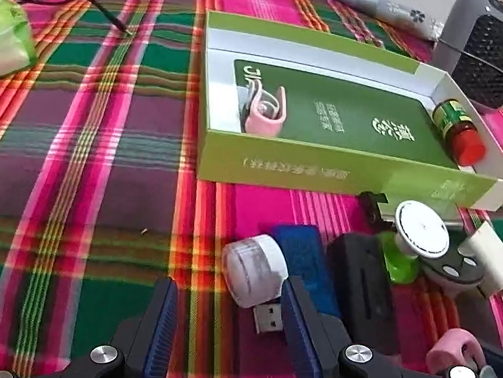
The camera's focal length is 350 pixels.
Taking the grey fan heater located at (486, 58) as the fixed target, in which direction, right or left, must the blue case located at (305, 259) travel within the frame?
Right
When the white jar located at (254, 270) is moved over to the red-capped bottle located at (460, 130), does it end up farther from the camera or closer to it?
Farther
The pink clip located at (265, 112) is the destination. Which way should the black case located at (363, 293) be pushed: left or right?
Left
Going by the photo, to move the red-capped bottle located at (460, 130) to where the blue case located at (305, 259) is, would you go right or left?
Left
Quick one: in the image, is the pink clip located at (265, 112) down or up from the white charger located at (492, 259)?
Up
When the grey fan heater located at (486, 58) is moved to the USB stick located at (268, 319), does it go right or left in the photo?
Left
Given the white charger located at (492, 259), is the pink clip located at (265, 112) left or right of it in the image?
Left
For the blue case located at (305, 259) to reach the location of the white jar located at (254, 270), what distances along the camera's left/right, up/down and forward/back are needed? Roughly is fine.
Left: 24 millimetres, down: 0 millimetres and back: 19 millimetres
